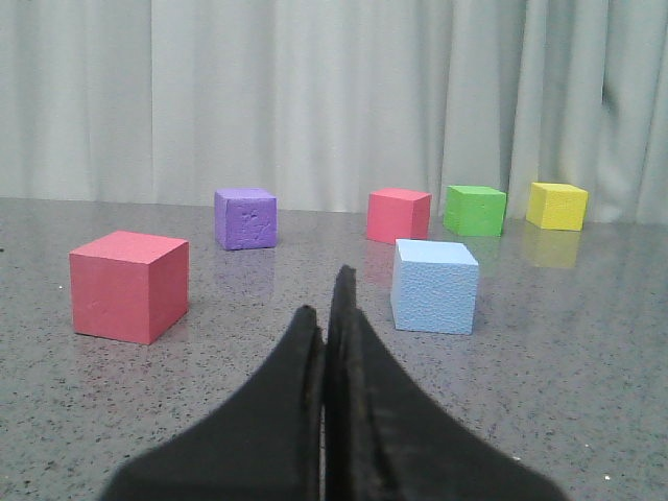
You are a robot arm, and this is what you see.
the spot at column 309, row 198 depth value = 79.7 centimetres.
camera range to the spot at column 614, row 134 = 81.4 centimetres.
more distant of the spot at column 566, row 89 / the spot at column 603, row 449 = The spot at column 566, row 89.
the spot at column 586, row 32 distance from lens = 75.9 centimetres.
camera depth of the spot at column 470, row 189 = 71.1 centimetres.
